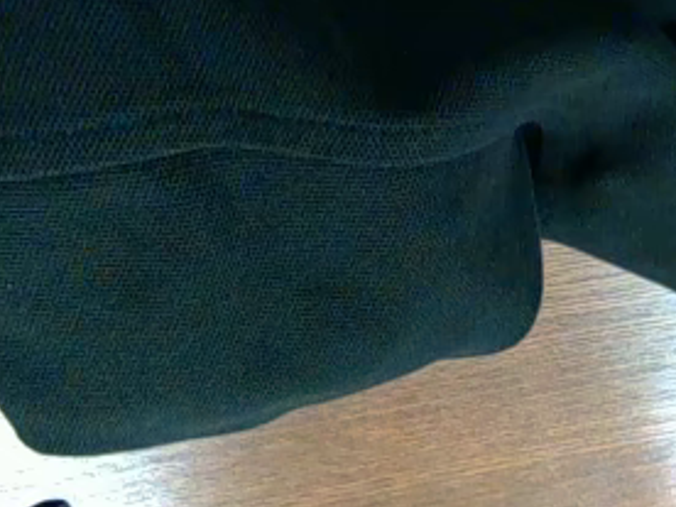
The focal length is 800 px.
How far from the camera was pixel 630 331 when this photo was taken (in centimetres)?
24.3

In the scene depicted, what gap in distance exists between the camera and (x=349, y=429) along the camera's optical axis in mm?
271

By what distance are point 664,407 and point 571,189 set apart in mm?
111

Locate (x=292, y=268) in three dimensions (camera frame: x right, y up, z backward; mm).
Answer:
(-8, -3, -165)

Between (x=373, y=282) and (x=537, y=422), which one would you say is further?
(x=537, y=422)

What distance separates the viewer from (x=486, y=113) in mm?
157

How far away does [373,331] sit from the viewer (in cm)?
17.4

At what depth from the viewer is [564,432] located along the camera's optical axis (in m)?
0.270

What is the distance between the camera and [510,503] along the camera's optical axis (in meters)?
0.292

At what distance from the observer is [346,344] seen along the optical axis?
0.573 feet

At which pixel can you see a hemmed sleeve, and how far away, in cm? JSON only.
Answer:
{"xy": [231, 233], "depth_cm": 15.9}

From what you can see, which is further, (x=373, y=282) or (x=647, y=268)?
(x=647, y=268)

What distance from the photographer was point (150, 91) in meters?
0.144

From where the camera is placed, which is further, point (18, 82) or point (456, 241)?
point (456, 241)

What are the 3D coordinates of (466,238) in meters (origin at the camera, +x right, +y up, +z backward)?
(0.028, 0.003, -0.171)

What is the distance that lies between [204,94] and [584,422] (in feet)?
0.604

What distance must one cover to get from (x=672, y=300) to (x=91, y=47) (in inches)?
7.04
